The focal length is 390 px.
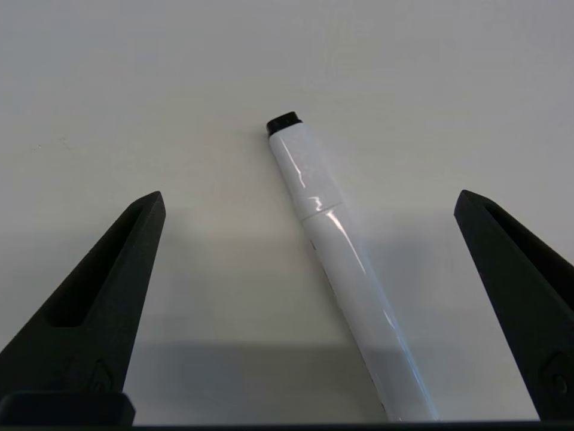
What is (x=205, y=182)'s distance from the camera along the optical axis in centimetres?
14.4

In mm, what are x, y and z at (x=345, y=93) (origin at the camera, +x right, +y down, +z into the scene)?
(23, -48, 151)

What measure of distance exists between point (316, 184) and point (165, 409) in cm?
9.5

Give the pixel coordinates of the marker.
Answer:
(340, 264)

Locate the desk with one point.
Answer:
[17, 90]

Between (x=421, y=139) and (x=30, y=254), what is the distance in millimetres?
152

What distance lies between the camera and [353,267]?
0.132 m

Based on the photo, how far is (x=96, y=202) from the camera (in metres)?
0.141

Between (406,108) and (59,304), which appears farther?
(406,108)

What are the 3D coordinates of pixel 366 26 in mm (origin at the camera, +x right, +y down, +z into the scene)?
(32, -76, 155)

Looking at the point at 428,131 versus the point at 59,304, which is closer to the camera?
the point at 59,304

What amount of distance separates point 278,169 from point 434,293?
7.5 centimetres

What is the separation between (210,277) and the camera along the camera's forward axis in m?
0.140

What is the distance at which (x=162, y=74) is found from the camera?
0.487 ft

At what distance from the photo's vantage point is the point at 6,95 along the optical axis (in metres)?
0.144

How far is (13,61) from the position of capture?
0.146m

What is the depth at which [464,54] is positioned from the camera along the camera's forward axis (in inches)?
6.14
